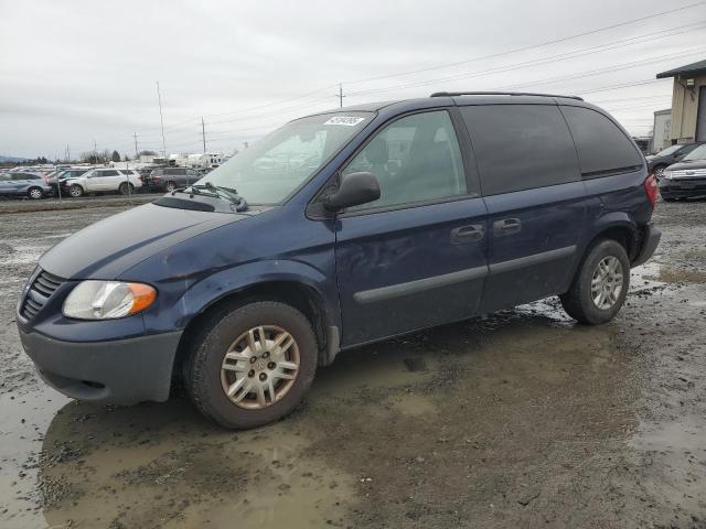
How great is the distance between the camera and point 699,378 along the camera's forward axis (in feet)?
12.4

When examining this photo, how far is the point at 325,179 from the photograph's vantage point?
3.42 metres

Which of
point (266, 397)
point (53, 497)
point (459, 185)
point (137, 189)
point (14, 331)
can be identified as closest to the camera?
point (53, 497)

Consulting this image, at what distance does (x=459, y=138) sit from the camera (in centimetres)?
394

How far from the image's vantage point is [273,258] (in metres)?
3.14

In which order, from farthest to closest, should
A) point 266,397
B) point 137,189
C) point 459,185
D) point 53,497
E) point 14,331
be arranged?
point 137,189 → point 14,331 → point 459,185 → point 266,397 → point 53,497

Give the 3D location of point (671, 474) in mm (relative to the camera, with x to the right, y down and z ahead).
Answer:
(1486, 981, 2699)

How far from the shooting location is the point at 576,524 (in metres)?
2.36

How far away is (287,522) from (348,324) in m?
1.30

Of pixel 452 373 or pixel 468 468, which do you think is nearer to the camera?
pixel 468 468

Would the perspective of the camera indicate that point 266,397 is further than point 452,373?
No

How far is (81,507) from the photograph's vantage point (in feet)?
8.43

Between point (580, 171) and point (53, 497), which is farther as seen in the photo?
point (580, 171)

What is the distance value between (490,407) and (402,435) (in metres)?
0.64

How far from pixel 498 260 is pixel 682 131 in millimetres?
25207

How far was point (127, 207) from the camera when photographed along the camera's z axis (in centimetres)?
2084

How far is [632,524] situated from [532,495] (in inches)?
15.9

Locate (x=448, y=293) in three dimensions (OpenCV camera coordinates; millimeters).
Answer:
(629, 193, 3812)

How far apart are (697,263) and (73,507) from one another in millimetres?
7362

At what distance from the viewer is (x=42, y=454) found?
305cm

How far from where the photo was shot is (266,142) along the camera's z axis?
432cm

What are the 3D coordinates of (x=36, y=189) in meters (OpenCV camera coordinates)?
(-15.58, -3.73, 28.50)

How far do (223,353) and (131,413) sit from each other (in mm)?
923
